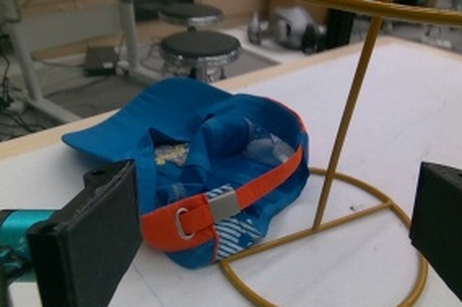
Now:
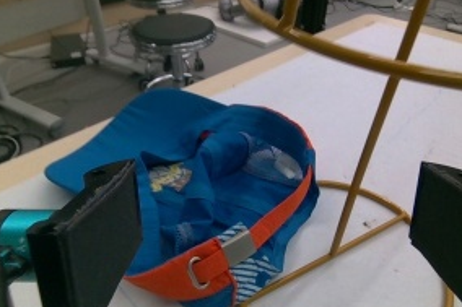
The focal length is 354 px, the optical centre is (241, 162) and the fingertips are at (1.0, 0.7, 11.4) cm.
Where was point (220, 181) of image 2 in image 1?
[219, 160]
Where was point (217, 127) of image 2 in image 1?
[221, 112]
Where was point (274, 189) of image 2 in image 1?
[268, 170]
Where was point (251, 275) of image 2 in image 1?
[234, 234]
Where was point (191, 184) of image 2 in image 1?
[189, 154]
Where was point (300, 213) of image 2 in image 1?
[290, 192]
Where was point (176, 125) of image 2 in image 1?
[184, 110]
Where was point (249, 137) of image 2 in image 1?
[250, 122]
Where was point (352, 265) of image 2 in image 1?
[333, 241]
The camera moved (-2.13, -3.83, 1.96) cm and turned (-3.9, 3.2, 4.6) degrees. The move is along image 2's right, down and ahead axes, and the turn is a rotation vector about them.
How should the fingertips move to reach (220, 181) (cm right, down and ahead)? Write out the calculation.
Match in image 1: (219, 160)
Lens distortion: small
Without the rotation = (219, 160) rotated by (3.9, -3.2, -4.6) degrees = (198, 138)
Parallax in y = 138 - 181 = -43 px
Pixels from centre = 138 - 162 = -24 px
Depth = (focal length * move down - pixels from centre * move ahead) / parallax = (354 * (-3.83) - (-24) * 1.96) / (-43) = (-1355.82 - (-47.04)) / (-43) = -1308.78 / (-43) = 30.4 cm
Right of the camera = (x - centre x) * depth / focal length = (220 - 241) * 30.4 / 354 = -1.8 cm
Down from the camera = (y - centre y) * depth / focal length = (181 - 162) * 30.4 / 354 = 1.6 cm
Offset = (right, down, depth) - fingertips = (-1.8, 1.6, 30.4) - (1.0, 0.7, 11.4) = (-2.8, 0.9, 19.0) cm
Would the fingertips close on that exact spot? no
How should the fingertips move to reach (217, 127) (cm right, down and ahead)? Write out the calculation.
Match in image 1: (221, 112)
Lens distortion: small
Without the rotation = (221, 112) rotated by (3.9, -3.2, -4.6) degrees = (196, 89)
Parallax in y = 89 - 127 = -38 px
Pixels from centre = 89 - 162 = -73 px
Depth = (focal length * move down - pixels from centre * move ahead) / parallax = (354 * (-3.83) - (-73) * 1.96) / (-38) = (-1355.82 - (-143.08)) / (-38) = -1212.74 / (-38) = 31.9 cm
Right of the camera = (x - centre x) * depth / focal length = (217 - 241) * 31.9 / 354 = -2.2 cm
Down from the camera = (y - centre y) * depth / focal length = (127 - 162) * 31.9 / 354 = -3.2 cm
Offset = (right, down, depth) - fingertips = (-2.2, -3.2, 31.9) - (1.0, 0.7, 11.4) = (-3.2, -3.9, 20.5) cm
Would the fingertips close on that exact spot? no
